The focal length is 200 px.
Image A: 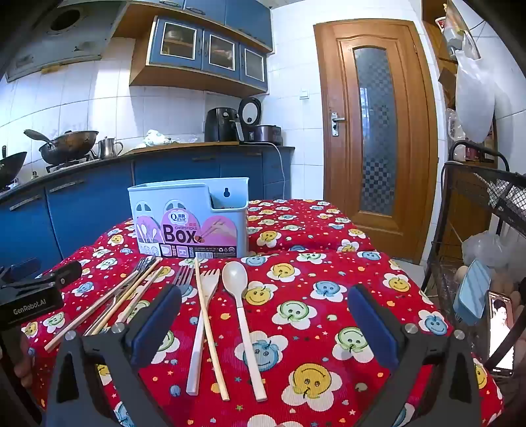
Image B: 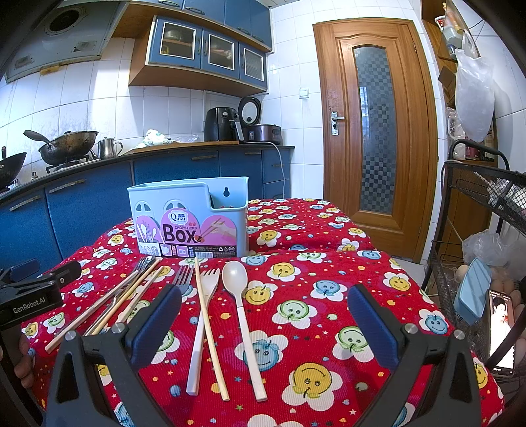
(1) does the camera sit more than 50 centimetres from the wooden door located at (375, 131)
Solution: yes
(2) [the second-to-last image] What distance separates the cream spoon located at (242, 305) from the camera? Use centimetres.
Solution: about 17.1 centimetres
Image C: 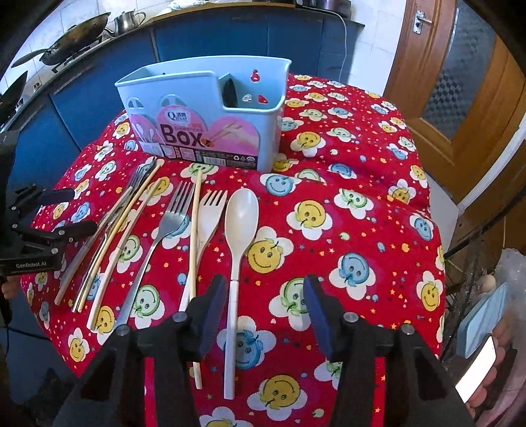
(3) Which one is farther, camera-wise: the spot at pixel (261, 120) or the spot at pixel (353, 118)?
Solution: the spot at pixel (353, 118)
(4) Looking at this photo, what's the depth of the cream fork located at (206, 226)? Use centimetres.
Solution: about 16.4 centimetres
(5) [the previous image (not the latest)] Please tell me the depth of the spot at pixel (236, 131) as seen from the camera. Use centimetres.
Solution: about 120.6 centimetres
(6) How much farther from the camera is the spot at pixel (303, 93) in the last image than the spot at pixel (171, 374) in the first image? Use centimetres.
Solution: 19.1 centimetres
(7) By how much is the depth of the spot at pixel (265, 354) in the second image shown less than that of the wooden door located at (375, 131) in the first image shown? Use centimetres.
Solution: 99.2 centimetres
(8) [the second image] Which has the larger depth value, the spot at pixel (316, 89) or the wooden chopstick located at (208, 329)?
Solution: the spot at pixel (316, 89)
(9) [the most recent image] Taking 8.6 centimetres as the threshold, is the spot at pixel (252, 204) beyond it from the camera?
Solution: yes
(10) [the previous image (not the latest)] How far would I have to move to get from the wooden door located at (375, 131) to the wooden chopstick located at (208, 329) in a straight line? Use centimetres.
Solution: about 146.8 centimetres
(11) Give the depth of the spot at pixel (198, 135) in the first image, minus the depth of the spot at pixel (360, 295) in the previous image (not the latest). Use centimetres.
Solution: 129.5 centimetres
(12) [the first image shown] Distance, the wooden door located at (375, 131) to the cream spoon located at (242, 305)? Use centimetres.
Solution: about 143.4 centimetres
